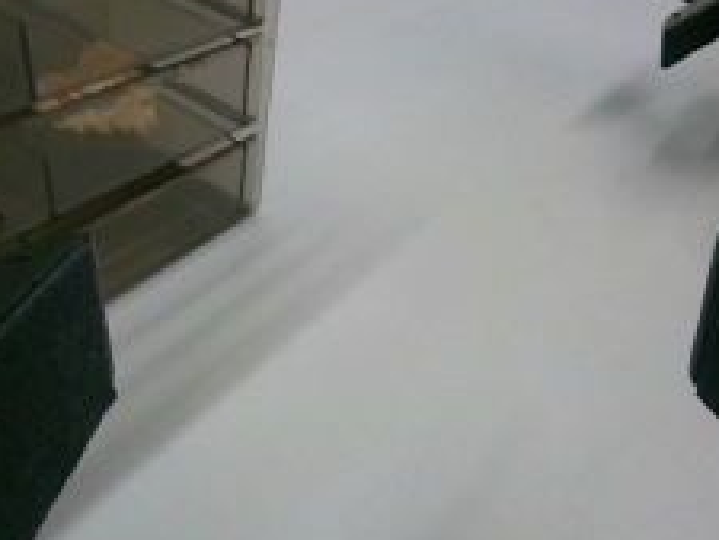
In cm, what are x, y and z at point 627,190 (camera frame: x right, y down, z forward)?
(12.3, -3.7, 32.1)

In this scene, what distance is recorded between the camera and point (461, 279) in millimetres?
251

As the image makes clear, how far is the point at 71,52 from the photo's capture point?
15.8 centimetres

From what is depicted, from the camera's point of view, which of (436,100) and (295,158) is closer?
(295,158)

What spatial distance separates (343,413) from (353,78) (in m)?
0.21

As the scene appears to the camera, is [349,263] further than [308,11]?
No

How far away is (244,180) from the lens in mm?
242

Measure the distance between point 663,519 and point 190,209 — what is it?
16.7 centimetres

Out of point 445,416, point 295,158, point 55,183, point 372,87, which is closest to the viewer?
point 55,183

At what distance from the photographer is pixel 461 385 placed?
0.21 meters

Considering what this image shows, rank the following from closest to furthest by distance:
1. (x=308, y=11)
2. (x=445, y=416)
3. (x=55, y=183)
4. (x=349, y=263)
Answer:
(x=55, y=183), (x=445, y=416), (x=349, y=263), (x=308, y=11)

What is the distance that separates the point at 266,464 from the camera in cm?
17.9

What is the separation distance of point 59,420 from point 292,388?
11.8 centimetres

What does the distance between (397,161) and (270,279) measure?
98mm

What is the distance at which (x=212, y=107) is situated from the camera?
0.21 metres

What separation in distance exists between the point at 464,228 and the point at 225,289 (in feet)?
0.33

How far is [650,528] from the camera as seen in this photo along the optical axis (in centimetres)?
18.4

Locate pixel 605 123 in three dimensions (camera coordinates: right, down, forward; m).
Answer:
(0.129, -0.077, 0.369)

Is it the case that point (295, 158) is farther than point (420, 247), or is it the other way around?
point (295, 158)

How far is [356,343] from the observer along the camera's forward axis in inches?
8.57

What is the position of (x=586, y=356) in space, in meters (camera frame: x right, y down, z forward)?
(0.076, 0.029, 0.231)

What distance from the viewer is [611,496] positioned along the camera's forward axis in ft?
0.62

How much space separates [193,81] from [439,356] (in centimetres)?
11.1
